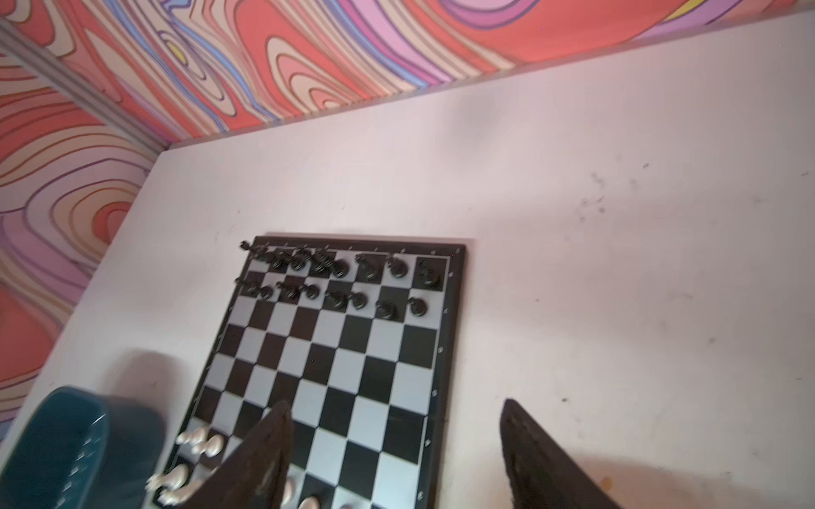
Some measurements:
the board at (358, 370) horizontal offset from tool tip (cm; positive means right)	-3.0
remaining TCP advance to the black pawn at (417, 304) (cm)	14.4
side offset from the jaws to the black pawn at (417, 304) (cm; count right as positive)	2.4
